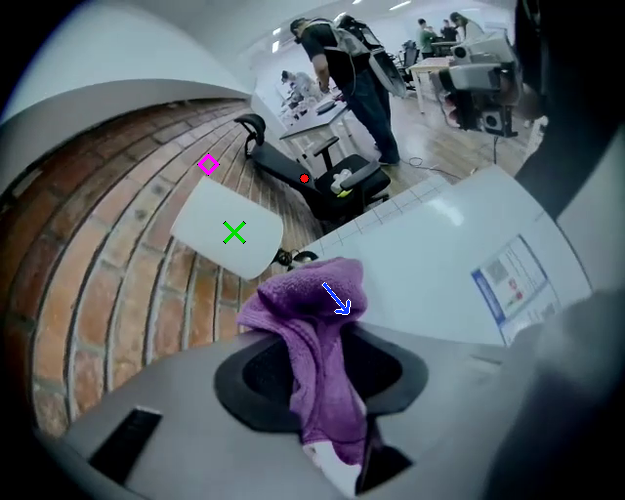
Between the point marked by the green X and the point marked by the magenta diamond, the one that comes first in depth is the point marked by the green X.
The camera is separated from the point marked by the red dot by 87.7 centimeters.
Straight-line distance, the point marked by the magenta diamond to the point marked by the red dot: 57.1 centimeters.
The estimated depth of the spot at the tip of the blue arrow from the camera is 9.7 centimeters.
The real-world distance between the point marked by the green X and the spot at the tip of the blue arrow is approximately 21.8 centimeters.
